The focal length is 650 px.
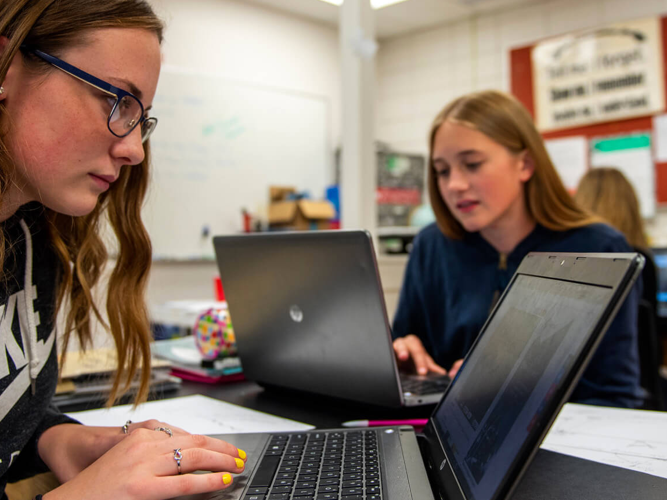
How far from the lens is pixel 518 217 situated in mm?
1573

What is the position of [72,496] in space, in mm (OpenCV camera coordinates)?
(-250, 236, 600)

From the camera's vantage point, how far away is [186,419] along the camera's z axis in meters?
1.01

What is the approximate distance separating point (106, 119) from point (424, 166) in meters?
4.46

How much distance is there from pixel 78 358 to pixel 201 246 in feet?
9.48

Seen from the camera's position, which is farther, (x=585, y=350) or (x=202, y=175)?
(x=202, y=175)

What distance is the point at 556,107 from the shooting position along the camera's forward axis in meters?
4.58

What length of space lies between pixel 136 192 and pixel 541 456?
2.25ft

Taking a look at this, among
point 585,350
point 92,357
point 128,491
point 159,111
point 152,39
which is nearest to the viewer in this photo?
point 585,350

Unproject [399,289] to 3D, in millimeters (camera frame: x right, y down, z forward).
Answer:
(243, 149, 2459)

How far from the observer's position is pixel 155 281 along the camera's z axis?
399 centimetres

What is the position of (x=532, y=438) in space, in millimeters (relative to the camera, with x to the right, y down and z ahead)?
(140, 134, 474)

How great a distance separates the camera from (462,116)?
5.12 feet

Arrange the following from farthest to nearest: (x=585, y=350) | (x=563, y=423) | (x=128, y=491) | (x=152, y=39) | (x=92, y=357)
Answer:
1. (x=92, y=357)
2. (x=563, y=423)
3. (x=152, y=39)
4. (x=128, y=491)
5. (x=585, y=350)

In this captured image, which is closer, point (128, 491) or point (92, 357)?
point (128, 491)

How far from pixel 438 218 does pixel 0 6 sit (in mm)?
1191

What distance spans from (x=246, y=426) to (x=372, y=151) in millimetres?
1580

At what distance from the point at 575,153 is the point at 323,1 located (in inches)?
80.1

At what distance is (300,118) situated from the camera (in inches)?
190

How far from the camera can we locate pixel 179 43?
13.7 feet

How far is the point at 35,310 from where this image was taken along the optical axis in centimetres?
87

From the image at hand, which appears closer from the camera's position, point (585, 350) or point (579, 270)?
point (585, 350)

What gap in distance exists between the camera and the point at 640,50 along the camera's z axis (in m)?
4.21
